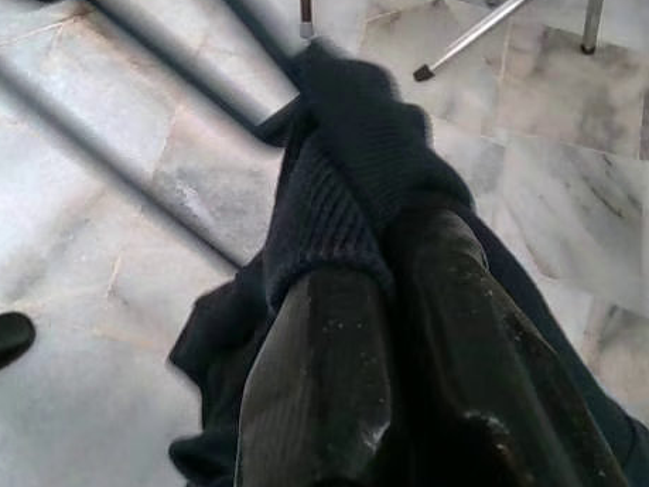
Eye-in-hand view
- estimated depth of the surface at (x=437, y=57): 1112 millimetres.
- nearer the camera, the surface at (x=642, y=125) or the surface at (x=293, y=269): The surface at (x=293, y=269).
- further back: the surface at (x=12, y=459) or the surface at (x=187, y=143): The surface at (x=187, y=143).
- closer to camera (the surface at (x=407, y=230) vs the surface at (x=99, y=234)): The surface at (x=407, y=230).
